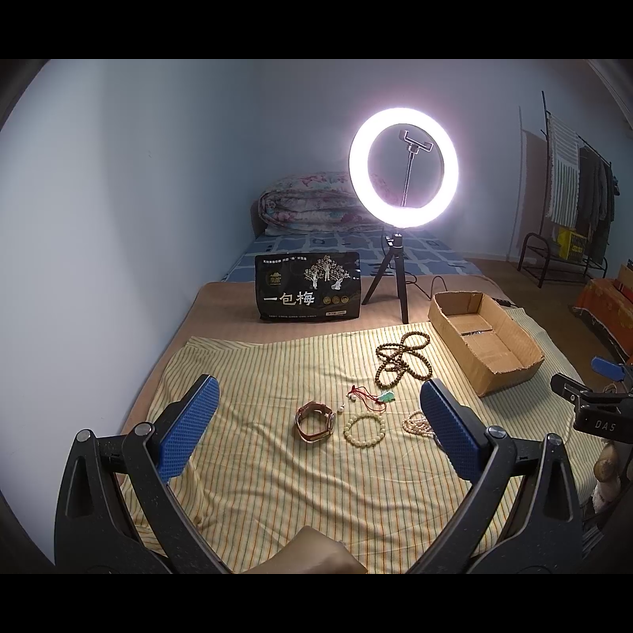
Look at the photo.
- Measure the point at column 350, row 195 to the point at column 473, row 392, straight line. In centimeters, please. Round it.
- 109 cm
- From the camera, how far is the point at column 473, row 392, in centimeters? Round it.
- 35 cm
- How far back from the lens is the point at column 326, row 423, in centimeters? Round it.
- 31 cm
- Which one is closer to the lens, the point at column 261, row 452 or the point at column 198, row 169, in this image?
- The point at column 261, row 452
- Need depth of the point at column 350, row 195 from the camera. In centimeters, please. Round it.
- 115 cm
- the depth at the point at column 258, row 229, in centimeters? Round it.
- 131 cm
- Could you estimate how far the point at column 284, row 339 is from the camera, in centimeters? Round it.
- 51 cm
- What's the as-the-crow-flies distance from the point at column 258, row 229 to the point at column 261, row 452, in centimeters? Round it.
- 123 cm
